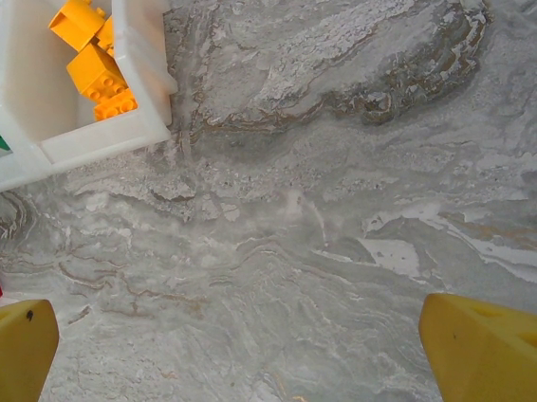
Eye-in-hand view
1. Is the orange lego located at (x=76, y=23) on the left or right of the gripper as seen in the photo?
left
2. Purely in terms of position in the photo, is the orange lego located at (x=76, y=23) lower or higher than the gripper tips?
higher
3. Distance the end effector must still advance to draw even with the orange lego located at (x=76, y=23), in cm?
27.2
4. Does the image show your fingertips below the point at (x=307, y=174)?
yes
